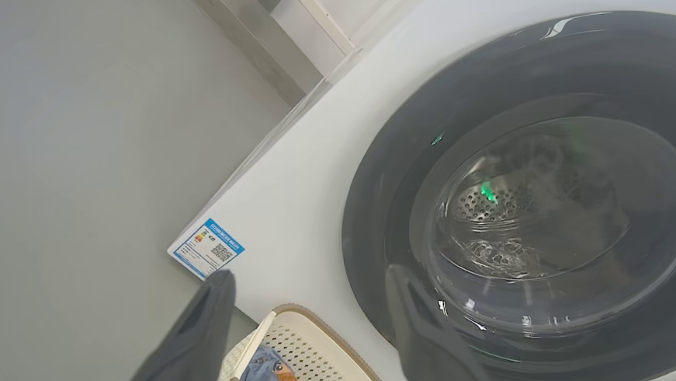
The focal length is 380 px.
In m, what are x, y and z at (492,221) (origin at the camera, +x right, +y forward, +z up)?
(0.204, 0.518, -0.042)

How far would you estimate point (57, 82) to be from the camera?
62.7 cm

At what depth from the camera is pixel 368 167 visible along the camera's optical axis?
41.5 centimetres

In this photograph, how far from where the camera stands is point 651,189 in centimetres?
43.9

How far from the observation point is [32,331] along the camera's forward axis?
15.88 inches

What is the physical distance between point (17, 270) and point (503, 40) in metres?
0.58

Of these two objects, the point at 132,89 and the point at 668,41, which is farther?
the point at 132,89

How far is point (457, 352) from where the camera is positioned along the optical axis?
0.08 meters

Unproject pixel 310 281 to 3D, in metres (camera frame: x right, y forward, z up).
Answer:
(-0.040, 0.550, -0.131)

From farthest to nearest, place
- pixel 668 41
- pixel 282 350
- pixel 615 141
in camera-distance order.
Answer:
pixel 282 350
pixel 615 141
pixel 668 41

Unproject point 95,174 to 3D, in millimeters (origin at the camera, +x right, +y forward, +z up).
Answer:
(-380, 583, 25)

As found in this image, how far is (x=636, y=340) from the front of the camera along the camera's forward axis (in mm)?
475

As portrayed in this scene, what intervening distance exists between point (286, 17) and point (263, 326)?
0.95 meters

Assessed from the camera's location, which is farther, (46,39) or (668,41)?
(46,39)

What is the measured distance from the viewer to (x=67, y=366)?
0.41m

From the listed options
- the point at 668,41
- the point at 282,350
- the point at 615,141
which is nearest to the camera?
the point at 668,41

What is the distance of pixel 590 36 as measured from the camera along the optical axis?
1.087 feet

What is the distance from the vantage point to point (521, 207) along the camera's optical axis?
50.0cm

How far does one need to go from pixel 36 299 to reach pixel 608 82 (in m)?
0.65

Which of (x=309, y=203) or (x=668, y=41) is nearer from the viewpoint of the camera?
(x=668, y=41)

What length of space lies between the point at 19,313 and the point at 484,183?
56.9 cm

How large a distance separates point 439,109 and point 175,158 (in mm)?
544

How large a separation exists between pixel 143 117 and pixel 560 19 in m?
0.69
